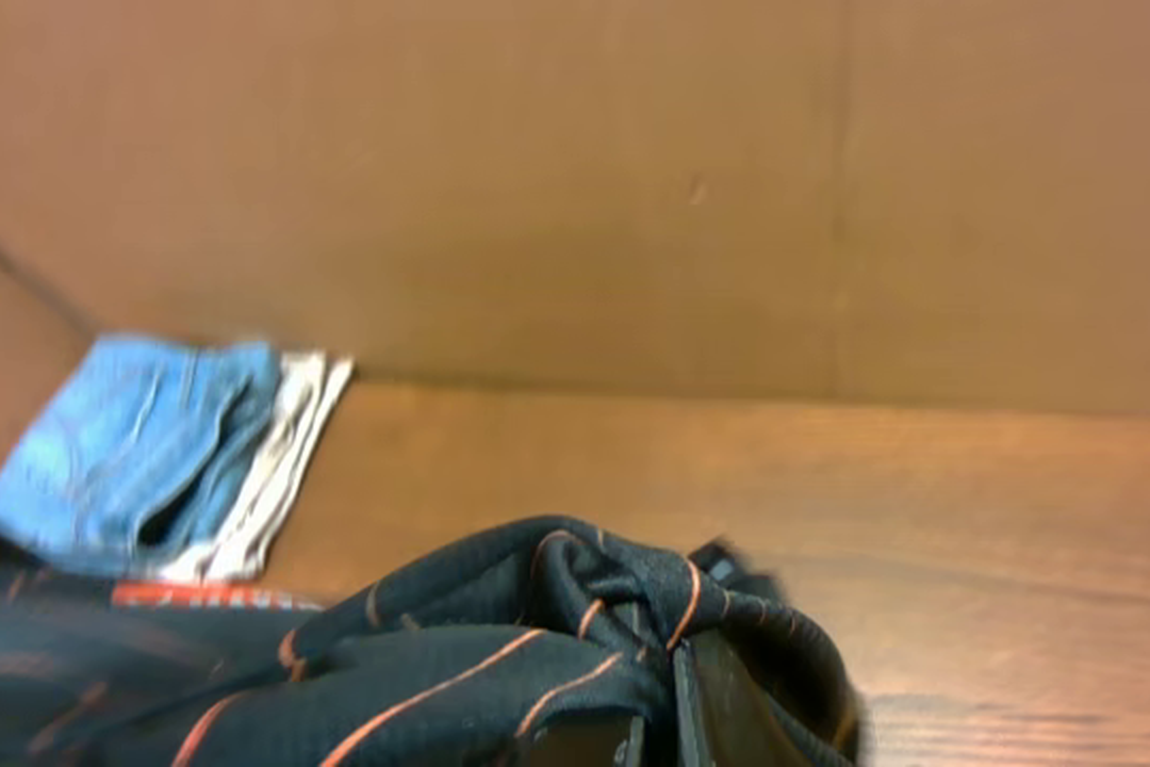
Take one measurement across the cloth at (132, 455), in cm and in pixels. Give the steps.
Physical size ~ 21.8 cm
Endpoints: (70, 569), (191, 349)
Apparent size = sqrt((191 - 70)**2 + (569 - 349)**2) = 251 px
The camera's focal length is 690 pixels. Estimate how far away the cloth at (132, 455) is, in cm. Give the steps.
Depth = focal length * physical size / apparent size = 690 * 21.8 / 251 = 59.9 cm
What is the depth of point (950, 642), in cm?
48.6
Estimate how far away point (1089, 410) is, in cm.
58.9
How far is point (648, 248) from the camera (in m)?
0.54
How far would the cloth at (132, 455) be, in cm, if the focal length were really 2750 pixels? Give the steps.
Depth = focal length * physical size / apparent size = 2750 * 21.8 / 251 = 238.8 cm
